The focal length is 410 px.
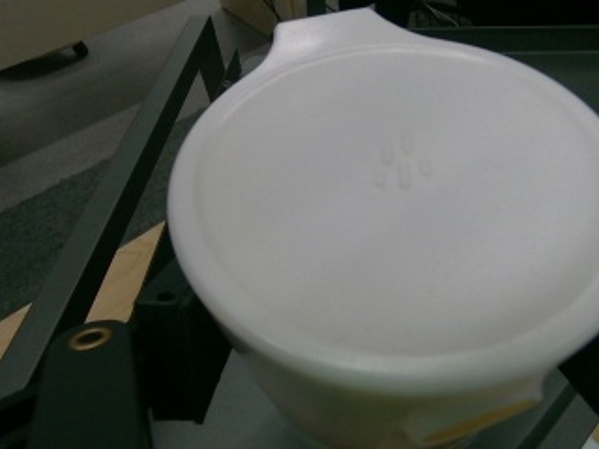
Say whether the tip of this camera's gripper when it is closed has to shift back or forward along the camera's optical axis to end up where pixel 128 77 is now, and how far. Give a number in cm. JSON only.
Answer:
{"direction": "forward", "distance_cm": 155.6}

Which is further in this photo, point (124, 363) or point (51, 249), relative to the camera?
point (51, 249)

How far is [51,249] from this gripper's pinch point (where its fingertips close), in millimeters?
1319

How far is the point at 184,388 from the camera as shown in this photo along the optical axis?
0.253 feet

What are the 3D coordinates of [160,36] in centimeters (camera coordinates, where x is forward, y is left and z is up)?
(183.9, 60.8, 82.7)

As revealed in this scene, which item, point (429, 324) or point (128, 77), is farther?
point (128, 77)

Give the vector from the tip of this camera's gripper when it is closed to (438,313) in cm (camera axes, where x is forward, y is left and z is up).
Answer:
(-5.8, 0.0, -0.5)

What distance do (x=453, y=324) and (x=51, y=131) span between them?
5.767 ft

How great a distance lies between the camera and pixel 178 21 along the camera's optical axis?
1922 millimetres

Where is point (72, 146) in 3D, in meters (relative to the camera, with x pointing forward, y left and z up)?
(1.471, 0.781, 0.269)

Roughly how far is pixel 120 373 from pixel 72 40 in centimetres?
149.4

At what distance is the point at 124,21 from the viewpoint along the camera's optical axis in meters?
1.32

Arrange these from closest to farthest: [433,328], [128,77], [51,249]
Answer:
[433,328], [51,249], [128,77]

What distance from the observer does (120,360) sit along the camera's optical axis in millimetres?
66

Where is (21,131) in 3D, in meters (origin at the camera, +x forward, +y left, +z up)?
(1.536, 0.989, 0.331)

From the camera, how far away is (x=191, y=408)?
7.8 centimetres

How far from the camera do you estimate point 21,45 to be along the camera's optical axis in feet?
3.98

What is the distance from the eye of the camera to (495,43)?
280 mm

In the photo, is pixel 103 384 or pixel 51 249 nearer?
pixel 103 384

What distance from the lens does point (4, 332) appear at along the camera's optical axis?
32.4cm

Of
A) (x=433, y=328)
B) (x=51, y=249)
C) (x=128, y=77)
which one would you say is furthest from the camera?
(x=128, y=77)

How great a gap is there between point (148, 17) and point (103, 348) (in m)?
2.21

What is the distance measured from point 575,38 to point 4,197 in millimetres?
1566

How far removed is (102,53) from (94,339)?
6.632 ft

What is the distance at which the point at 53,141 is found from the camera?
1495 mm
